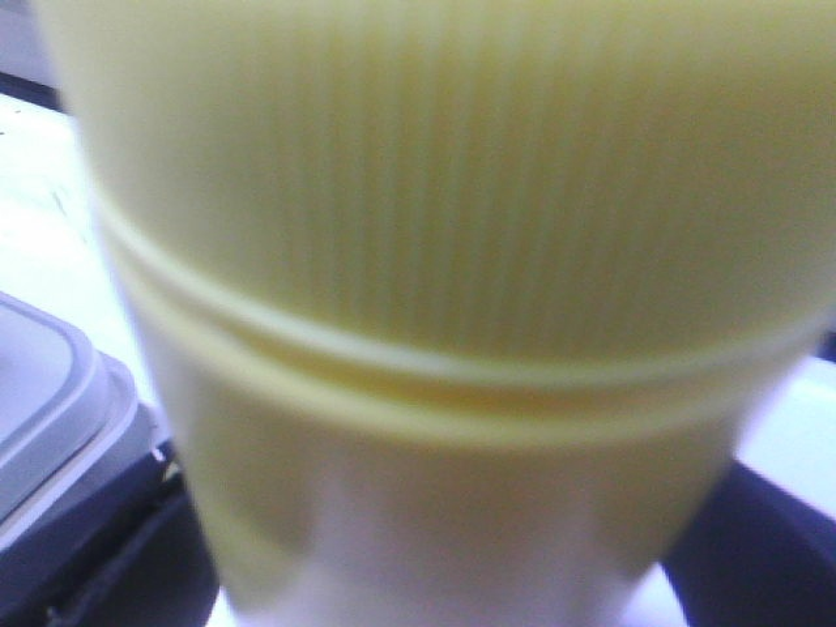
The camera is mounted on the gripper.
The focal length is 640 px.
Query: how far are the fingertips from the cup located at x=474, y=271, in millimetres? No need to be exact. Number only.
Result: 40
